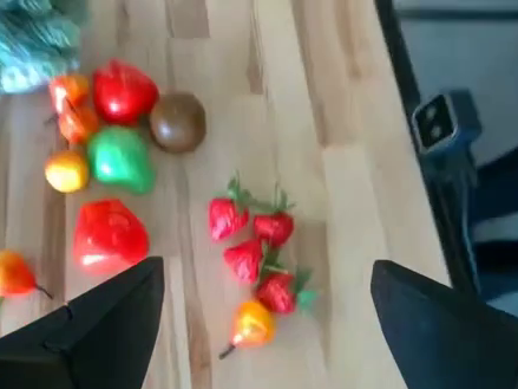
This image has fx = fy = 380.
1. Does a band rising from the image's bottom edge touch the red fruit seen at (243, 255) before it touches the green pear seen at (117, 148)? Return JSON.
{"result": "yes"}
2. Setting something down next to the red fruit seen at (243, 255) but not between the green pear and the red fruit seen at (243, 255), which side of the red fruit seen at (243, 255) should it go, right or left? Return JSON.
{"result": "right"}
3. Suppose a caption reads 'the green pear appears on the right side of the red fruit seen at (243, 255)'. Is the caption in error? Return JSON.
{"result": "yes"}
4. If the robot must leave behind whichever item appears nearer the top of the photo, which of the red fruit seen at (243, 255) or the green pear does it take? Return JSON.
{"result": "the red fruit"}
